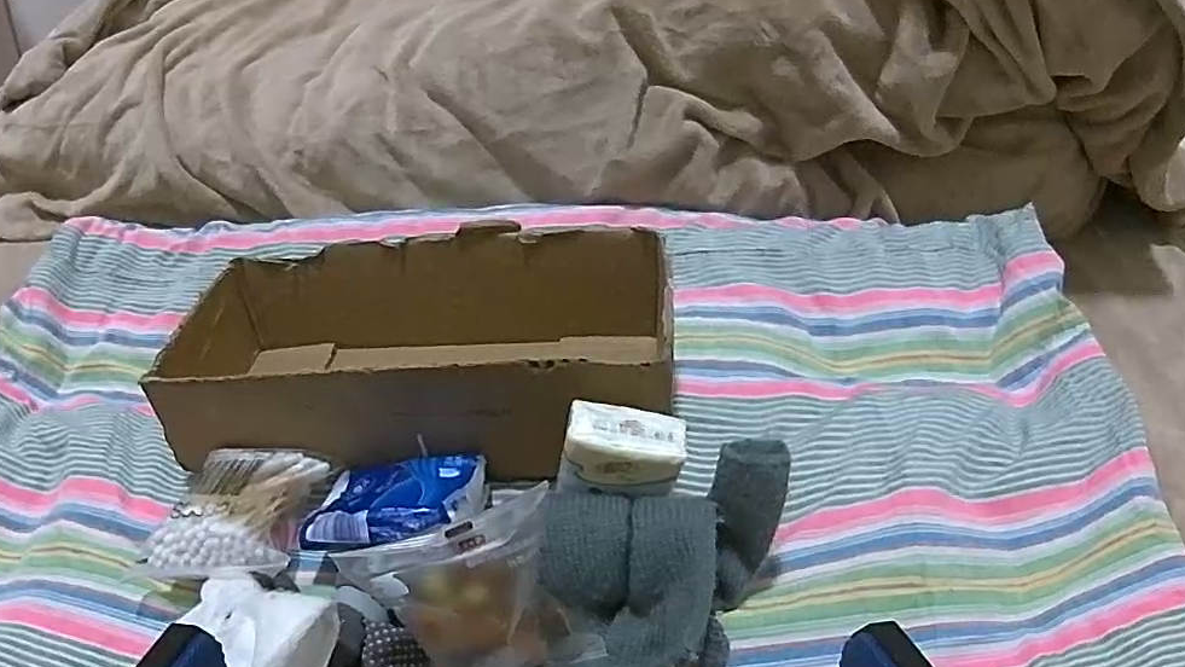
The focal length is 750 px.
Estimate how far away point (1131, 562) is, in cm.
26.9
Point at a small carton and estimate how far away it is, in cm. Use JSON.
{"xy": [621, 448], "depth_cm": 28.1}
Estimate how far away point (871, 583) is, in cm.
28.7
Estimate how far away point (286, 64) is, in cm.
60.3
